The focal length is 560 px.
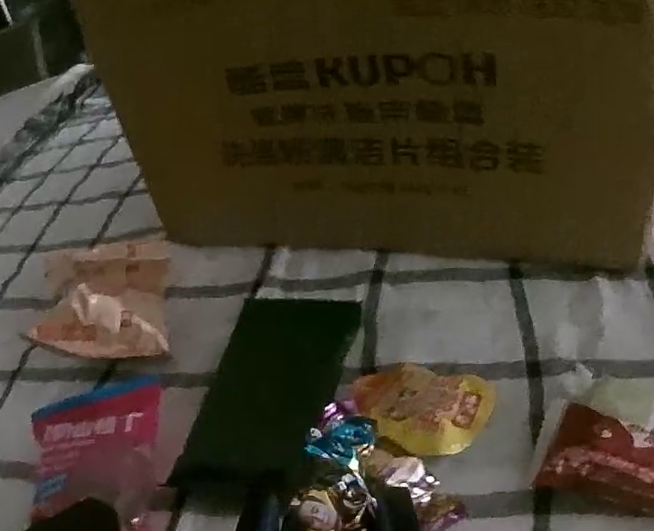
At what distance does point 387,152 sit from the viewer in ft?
0.69

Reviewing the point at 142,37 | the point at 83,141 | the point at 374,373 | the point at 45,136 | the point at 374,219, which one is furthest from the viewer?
the point at 45,136

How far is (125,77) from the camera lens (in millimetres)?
223

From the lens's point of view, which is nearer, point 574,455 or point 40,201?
point 574,455

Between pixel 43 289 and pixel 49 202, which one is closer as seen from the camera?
pixel 43 289

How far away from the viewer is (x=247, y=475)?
16.4 centimetres

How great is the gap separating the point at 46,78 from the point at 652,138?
93.1 cm

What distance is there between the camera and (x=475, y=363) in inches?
7.59

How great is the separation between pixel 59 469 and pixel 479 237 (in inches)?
7.26

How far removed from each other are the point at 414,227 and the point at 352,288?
37mm

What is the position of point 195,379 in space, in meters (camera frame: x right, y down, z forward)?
(-0.052, 0.045, 0.214)

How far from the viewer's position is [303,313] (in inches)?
8.57

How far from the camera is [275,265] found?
260 mm

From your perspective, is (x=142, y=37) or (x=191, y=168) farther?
(x=191, y=168)

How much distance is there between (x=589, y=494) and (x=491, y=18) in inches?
5.84

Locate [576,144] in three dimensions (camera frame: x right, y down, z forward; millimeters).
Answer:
(87, -45, 181)

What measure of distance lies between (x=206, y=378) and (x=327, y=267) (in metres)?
0.07

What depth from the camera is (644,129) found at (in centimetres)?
16.6

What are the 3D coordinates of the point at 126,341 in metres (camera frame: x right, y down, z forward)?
(-0.083, 0.030, 0.219)

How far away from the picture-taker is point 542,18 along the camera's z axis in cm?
15.6

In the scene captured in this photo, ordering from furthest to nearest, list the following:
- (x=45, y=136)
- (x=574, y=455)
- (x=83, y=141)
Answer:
(x=45, y=136), (x=83, y=141), (x=574, y=455)

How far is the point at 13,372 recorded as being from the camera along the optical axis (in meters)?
0.24

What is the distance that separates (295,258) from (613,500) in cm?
17.3
